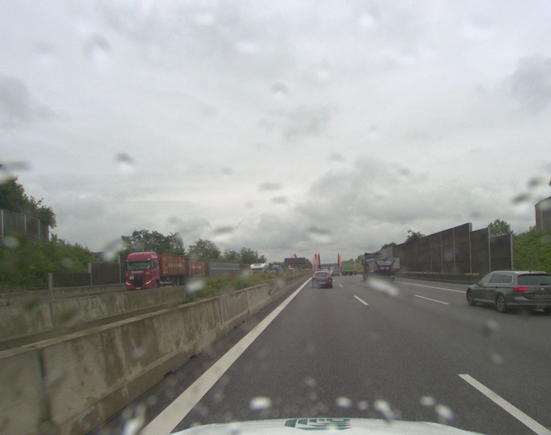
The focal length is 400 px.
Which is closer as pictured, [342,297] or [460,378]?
[460,378]

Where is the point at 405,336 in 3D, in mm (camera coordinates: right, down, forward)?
(2957, 2656, 8581)

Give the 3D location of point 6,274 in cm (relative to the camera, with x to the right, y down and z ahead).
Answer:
(-2378, 526, 3788)

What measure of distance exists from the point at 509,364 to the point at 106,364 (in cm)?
565

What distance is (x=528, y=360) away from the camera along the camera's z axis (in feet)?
19.3

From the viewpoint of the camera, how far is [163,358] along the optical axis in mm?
5711

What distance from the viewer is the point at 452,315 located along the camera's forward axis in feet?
40.5

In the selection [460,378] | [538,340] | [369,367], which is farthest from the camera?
[538,340]

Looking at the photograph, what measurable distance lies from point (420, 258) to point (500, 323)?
53.6 metres

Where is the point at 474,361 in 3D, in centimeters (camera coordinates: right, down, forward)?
(325, 232, 604)

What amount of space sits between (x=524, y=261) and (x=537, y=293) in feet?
85.6

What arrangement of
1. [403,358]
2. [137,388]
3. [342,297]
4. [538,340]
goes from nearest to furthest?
[137,388] → [403,358] → [538,340] → [342,297]

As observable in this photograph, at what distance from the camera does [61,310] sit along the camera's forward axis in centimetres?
1035

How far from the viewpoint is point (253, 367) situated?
20.2 ft

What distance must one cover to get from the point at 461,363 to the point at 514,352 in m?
1.43

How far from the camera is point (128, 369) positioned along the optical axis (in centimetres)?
477

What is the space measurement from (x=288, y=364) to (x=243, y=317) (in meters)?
5.42

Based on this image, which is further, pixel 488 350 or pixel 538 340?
pixel 538 340

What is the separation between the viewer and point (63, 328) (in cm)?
1020

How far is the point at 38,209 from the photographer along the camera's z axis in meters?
56.5

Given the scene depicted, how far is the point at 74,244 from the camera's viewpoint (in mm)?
61495

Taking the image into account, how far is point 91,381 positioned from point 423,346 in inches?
229

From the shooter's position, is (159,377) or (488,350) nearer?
(159,377)
